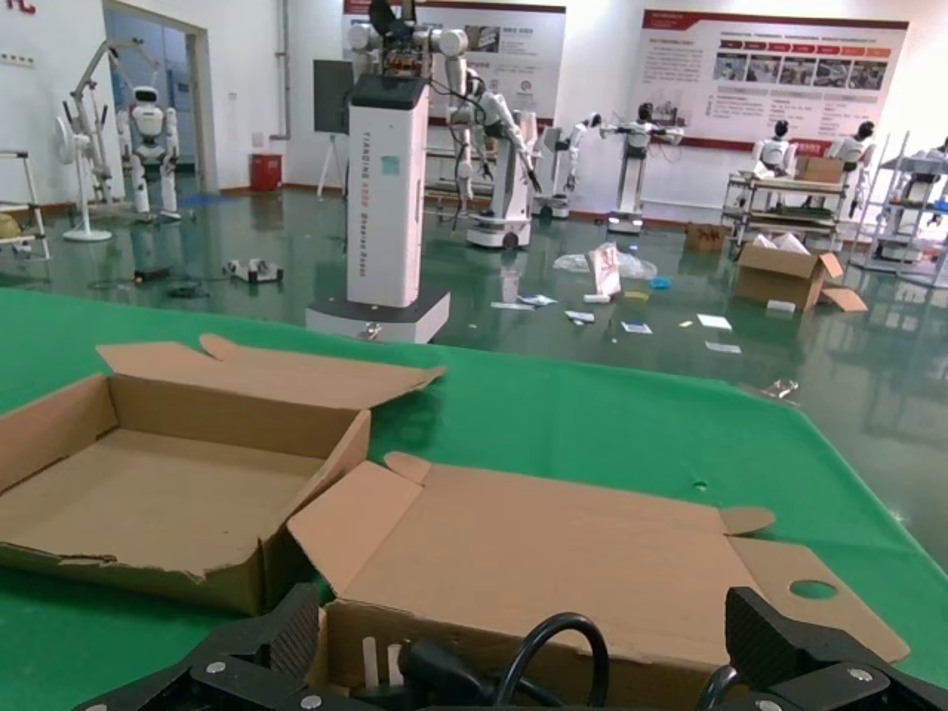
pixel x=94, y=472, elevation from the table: 0 cm
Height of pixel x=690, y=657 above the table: 5 cm
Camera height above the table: 27 cm
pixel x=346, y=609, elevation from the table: 5 cm
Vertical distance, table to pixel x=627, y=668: 4 cm
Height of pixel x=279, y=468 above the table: 0 cm
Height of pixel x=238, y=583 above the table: 3 cm
